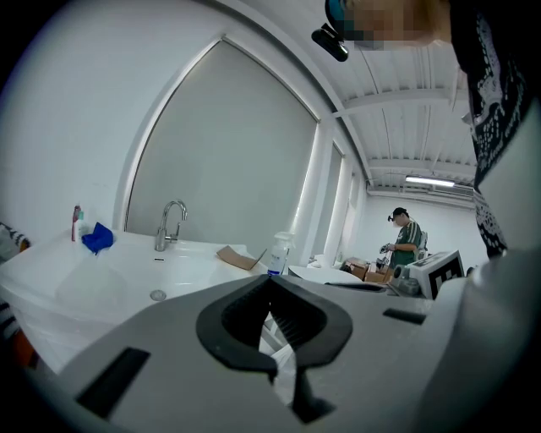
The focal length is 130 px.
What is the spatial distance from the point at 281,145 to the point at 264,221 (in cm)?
78.6

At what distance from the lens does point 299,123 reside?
133.3 centimetres

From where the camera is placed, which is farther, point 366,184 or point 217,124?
point 366,184

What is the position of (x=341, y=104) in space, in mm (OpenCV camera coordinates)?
(993, -1481, 1259)

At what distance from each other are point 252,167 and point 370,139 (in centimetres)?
253.2

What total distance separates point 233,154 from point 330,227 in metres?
2.119

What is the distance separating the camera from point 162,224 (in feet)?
1.581

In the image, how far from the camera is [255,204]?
111.0cm

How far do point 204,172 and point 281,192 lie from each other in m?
0.770

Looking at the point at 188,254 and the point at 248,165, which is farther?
the point at 248,165

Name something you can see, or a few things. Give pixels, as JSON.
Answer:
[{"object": "distant person", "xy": [408, 240]}]

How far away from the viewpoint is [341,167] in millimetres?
2288

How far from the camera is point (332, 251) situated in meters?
2.208

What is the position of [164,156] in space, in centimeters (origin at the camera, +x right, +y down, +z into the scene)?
(-62.8, -35.0, 60.4)

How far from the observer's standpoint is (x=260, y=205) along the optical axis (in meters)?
1.147

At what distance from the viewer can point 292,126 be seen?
126.5cm

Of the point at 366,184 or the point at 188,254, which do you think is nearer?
the point at 188,254

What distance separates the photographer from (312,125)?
4.951 ft
